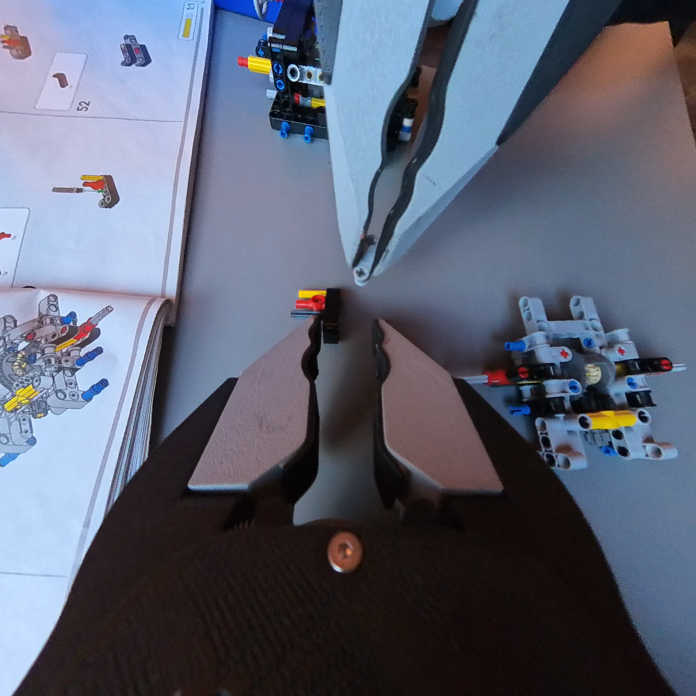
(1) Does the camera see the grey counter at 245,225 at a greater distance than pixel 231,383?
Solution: yep
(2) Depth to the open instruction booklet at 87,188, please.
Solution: about 16.9 centimeters
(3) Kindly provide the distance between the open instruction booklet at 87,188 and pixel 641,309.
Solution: about 34.4 centimeters
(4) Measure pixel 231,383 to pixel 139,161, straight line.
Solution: about 17.6 centimeters
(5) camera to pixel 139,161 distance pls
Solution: about 17.7 centimeters
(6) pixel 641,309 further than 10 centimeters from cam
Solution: yep
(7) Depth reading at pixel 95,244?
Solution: about 15.9 centimeters
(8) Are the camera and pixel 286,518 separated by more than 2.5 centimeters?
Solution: yep
